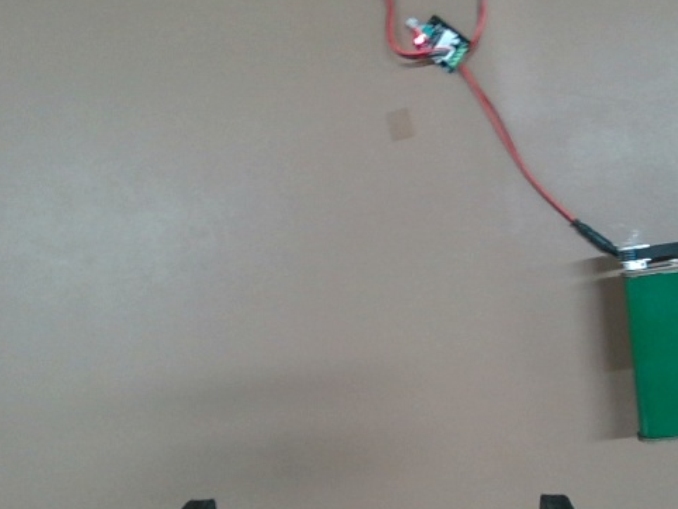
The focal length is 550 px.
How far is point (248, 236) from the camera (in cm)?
57.1
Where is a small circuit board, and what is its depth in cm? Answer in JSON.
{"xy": [438, 37], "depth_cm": 52.9}
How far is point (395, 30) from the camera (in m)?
0.54
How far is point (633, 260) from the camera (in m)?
0.48
